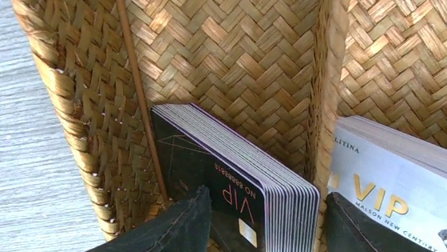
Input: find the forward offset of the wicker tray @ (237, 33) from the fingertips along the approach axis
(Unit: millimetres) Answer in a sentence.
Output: Counting only the direction the gripper points, the wicker tray @ (237, 33) is ahead of the jaw tips by 54 millimetres.
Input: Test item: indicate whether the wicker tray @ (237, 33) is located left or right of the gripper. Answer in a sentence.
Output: To grasp the wicker tray @ (237, 33), the jaws have to slide left.
